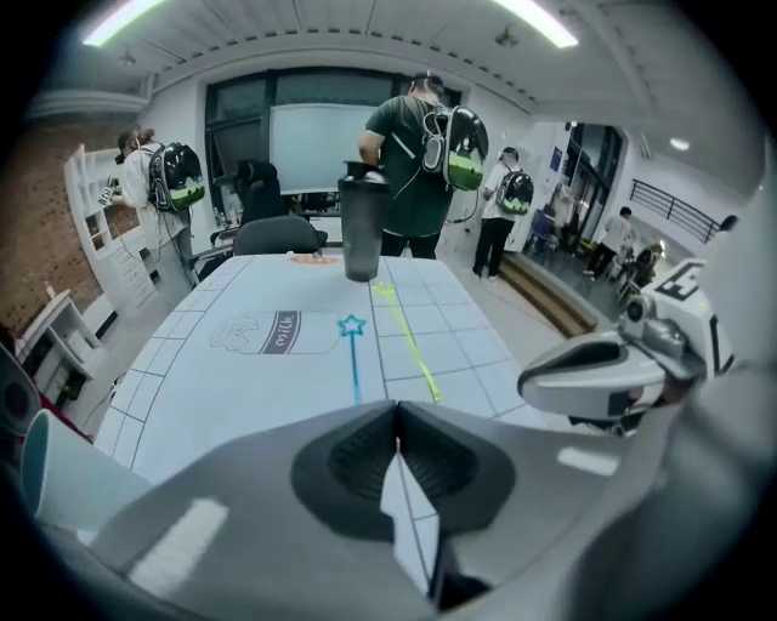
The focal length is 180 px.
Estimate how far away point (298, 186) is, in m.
2.152
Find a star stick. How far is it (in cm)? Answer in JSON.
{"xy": [353, 363], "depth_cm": 21.4}
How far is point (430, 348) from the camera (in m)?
0.246
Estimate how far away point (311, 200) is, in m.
2.471
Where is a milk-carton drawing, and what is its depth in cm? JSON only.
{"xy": [273, 331], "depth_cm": 23.3}
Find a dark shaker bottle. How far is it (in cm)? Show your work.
Pixel: (362, 227)
Edge pixels: (341, 221), (384, 221)
Span in pixels = 384 - 341 = 43 px
True span: about 7.4 cm
Distance = focal length * true span / span in pixels = 180 * 7.4 / 43 = 31.0 cm
